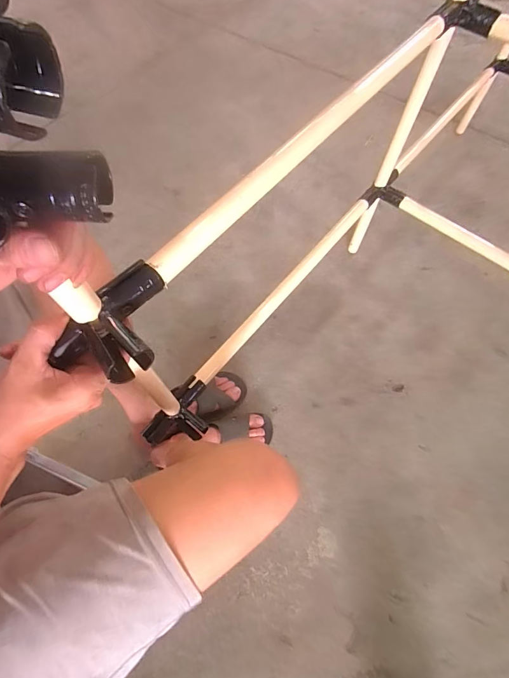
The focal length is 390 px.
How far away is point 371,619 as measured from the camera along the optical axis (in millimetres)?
711

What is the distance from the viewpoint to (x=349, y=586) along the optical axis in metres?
0.73

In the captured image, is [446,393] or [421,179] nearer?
[446,393]

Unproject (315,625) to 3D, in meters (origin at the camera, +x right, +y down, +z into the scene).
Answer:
(0.106, 0.507, 0.704)

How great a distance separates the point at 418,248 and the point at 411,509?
0.67 metres

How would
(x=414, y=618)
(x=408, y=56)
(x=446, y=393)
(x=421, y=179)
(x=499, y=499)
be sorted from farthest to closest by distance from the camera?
(x=421, y=179), (x=446, y=393), (x=499, y=499), (x=414, y=618), (x=408, y=56)

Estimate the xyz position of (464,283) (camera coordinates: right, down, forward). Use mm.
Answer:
(553, -150, 1040)

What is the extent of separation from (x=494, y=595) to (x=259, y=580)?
425 mm

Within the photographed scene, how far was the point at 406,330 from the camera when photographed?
0.97 meters

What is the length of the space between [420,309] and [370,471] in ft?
1.44

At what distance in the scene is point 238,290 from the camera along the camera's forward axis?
992mm

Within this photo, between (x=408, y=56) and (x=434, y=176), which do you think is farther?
(x=434, y=176)

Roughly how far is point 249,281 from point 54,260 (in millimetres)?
821

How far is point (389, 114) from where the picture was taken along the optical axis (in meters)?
1.28

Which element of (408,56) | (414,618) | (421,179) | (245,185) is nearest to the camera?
(245,185)

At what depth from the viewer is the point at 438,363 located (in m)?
0.93

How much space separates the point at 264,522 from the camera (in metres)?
0.35

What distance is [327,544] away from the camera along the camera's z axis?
76.2 centimetres

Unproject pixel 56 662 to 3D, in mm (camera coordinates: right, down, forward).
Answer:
(-148, 241, 289)

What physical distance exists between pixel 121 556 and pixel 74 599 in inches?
1.69

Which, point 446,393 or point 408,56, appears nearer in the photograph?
point 408,56

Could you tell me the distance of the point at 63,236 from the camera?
0.21m

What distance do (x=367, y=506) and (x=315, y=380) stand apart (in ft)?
0.90
